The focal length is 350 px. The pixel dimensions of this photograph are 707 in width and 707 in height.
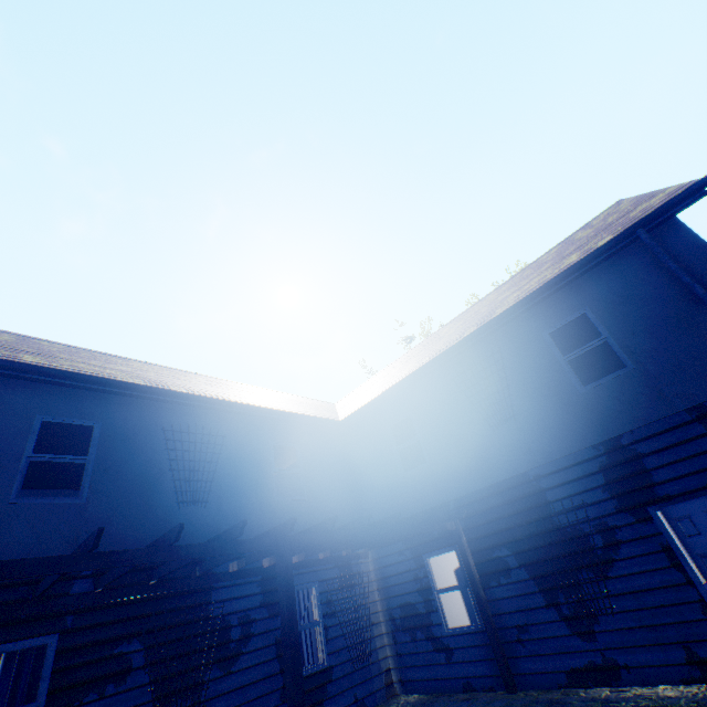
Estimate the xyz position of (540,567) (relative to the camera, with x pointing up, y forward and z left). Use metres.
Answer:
(-4.22, 6.97, -3.69)

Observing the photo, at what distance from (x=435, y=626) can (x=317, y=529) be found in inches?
188

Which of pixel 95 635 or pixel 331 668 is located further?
pixel 331 668

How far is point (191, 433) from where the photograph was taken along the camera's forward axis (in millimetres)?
8469

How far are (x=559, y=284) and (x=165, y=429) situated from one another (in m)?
9.54

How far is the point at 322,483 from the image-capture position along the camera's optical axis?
10.3 meters

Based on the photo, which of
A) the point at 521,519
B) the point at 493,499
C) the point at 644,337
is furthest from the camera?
the point at 493,499

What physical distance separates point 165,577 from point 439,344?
9327 mm

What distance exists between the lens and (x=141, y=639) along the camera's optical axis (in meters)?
5.94

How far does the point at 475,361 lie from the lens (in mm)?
9156

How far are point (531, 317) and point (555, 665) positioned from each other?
22.4 feet

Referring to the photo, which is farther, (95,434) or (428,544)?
(428,544)

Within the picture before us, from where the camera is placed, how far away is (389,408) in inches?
427

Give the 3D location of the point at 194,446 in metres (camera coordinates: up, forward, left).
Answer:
(-2.20, 8.32, 3.73)

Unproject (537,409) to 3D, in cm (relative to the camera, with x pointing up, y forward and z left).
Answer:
(-123, 777, -404)

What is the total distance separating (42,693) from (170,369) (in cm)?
1043

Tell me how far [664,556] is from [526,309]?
520 centimetres

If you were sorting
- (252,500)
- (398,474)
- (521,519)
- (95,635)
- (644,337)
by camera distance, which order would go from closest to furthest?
(95,635)
(644,337)
(521,519)
(252,500)
(398,474)

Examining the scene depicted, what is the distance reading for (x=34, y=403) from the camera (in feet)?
22.0

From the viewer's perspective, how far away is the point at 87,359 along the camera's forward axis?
32.7 ft

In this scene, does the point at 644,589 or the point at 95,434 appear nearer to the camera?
the point at 644,589

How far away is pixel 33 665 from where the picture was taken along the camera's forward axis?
5.28 m

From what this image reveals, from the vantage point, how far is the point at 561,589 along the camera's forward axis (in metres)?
6.64
